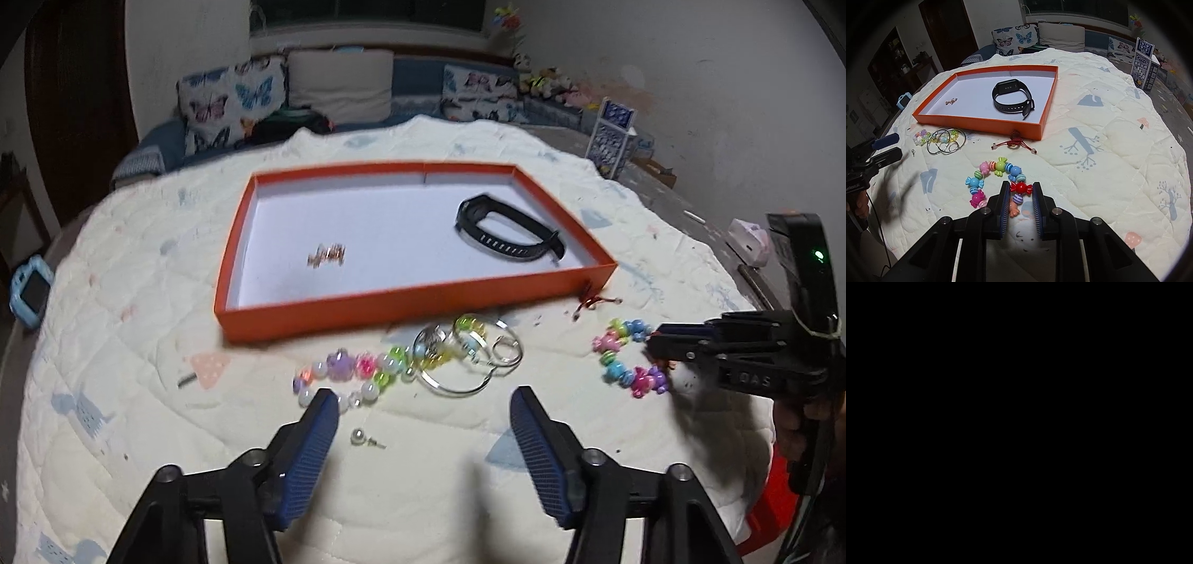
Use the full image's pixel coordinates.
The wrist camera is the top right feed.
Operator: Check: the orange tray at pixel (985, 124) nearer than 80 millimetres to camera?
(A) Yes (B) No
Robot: B
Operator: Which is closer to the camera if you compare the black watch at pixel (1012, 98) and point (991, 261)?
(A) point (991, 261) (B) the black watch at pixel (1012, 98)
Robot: A
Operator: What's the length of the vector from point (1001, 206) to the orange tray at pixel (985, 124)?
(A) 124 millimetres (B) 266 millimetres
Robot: A
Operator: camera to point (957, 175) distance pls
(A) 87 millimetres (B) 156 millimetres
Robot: B
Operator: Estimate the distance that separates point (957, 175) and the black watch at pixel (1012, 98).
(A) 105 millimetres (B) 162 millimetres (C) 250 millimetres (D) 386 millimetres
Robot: B
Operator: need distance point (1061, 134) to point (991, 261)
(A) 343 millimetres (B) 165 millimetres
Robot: B
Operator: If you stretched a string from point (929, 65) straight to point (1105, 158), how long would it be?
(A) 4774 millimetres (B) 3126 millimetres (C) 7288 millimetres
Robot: B
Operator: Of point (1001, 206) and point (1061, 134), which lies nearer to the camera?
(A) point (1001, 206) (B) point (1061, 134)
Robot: A
